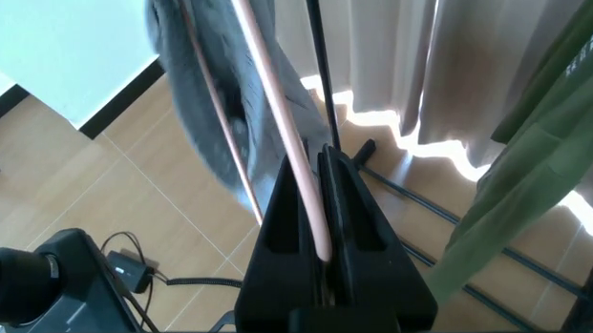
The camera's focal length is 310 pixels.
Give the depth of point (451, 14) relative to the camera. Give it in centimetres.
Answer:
68.3 cm
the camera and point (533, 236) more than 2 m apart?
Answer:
no
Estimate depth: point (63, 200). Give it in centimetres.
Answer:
144.4 cm
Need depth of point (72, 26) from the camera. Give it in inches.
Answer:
51.8 in
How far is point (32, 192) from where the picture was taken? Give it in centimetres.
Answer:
152.7 cm
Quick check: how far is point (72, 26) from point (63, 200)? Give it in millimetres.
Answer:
800 mm
